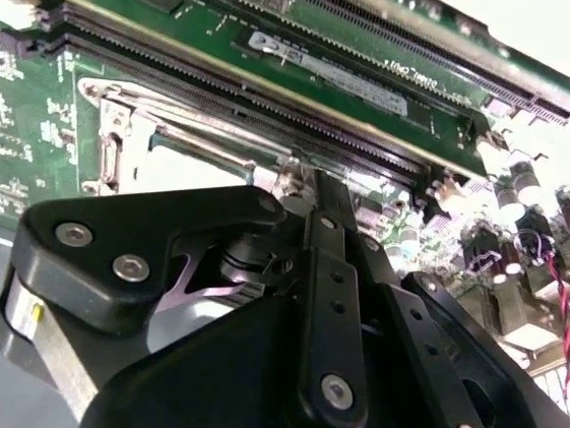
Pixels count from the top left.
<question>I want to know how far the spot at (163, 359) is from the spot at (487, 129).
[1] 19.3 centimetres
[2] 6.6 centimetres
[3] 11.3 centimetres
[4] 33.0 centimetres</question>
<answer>[3]</answer>
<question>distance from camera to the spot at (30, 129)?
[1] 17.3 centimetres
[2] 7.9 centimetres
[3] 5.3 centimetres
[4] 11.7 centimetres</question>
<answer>[1]</answer>
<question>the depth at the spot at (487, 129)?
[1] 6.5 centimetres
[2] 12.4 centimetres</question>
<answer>[2]</answer>
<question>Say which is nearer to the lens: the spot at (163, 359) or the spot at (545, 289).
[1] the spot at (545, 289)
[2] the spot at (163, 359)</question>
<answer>[2]</answer>
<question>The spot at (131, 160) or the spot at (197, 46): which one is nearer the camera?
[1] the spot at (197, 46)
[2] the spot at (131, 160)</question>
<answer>[1]</answer>
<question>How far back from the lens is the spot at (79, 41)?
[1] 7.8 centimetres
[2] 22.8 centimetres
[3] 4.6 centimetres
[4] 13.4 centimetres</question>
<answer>[4]</answer>
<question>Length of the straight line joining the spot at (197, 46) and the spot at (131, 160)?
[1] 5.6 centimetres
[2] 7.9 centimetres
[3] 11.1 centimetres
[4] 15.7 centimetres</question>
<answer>[2]</answer>
